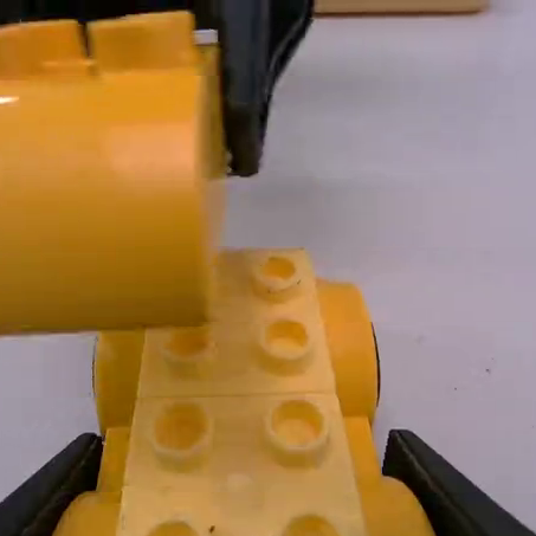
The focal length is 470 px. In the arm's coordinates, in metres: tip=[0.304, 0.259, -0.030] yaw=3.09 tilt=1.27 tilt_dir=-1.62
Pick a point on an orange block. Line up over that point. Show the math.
Orange block: at (42, 208)
Going straight down, the gripper lands at: (253, 459)
Offset right in the image ≈ -0.018 m
Offset up in the image ≈ -0.012 m (as if seen from straight overhead; perspective puts the point's pixel above the landing spot)
Image right, in the arm's axes = (cos(yaw), sin(yaw)) = (cos(3.09), sin(3.09)) = (-0.999, 0.052)
Image up, in the arm's axes = (-sin(yaw), cos(yaw)) = (-0.052, -0.999)
Move = offset right * image right + offset up * image up = -0.018 * (-0.999, 0.052) + (-0.012) * (-0.052, -0.999) = (0.019, 0.011) m
New position = tip + move = (0.304, 0.259) + (0.019, 0.011) = (0.323, 0.270) m
Distance to move = sqrt(0.019^2 + 0.011^2) = 0.022 m
Lined up to begin with (within 0.02 m)? 0.022 >= 0.02, so no
